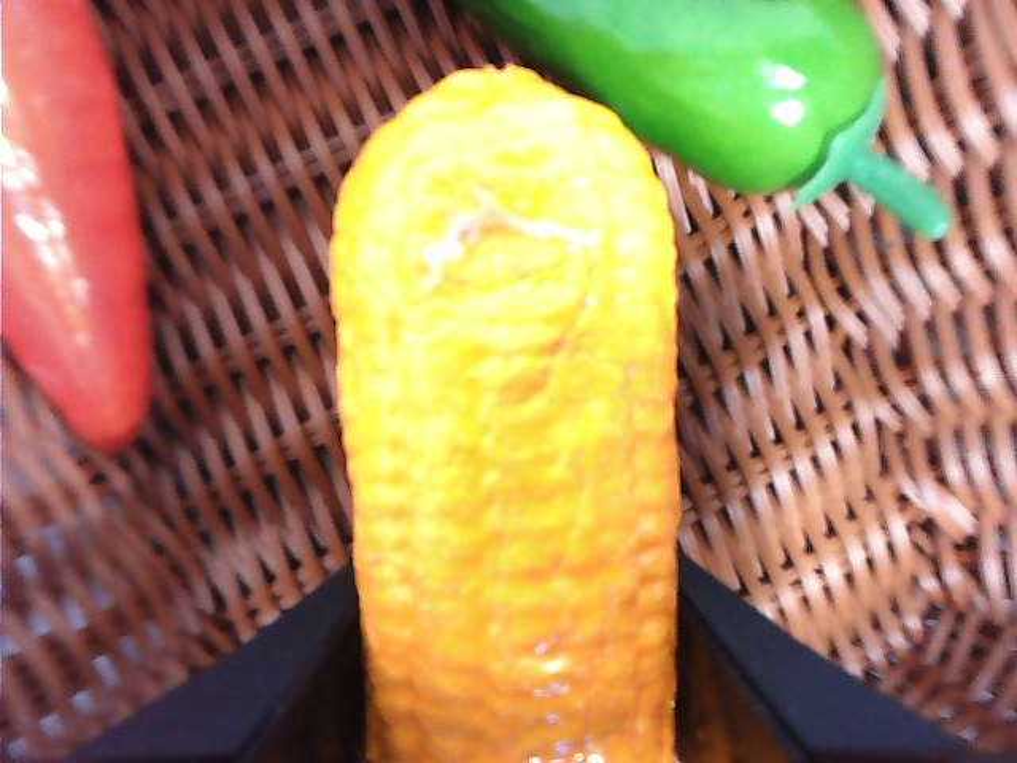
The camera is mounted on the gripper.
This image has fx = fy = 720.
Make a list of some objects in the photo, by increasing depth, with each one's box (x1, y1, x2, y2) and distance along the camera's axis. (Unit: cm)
1. green toy pepper: [461, 0, 950, 238]; 10.4 cm
2. red toy pepper: [0, 0, 153, 450]; 11.1 cm
3. brown wicker basket: [0, 0, 1017, 758]; 14.1 cm

